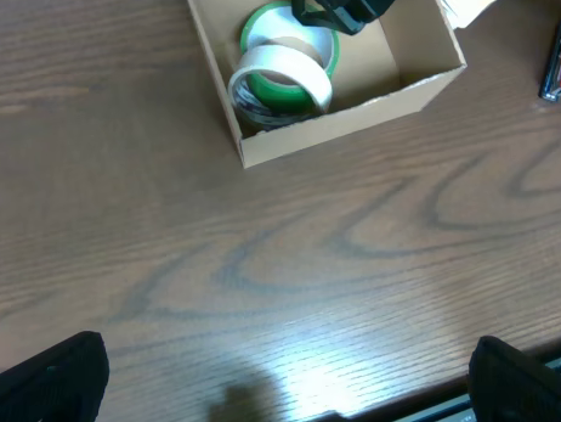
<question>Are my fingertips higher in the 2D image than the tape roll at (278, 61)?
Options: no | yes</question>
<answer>no</answer>
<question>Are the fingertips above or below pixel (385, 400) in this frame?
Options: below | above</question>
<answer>above</answer>
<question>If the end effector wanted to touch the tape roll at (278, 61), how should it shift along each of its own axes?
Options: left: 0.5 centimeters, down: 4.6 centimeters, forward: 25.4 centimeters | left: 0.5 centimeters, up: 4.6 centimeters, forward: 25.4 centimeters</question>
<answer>left: 0.5 centimeters, up: 4.6 centimeters, forward: 25.4 centimeters</answer>
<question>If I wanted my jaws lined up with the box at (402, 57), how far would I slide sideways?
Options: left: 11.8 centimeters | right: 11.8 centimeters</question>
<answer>right: 11.8 centimeters</answer>
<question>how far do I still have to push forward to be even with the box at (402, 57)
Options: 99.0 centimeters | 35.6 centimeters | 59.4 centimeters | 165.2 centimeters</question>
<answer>35.6 centimeters</answer>
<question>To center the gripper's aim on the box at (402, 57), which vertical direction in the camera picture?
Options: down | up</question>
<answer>up</answer>
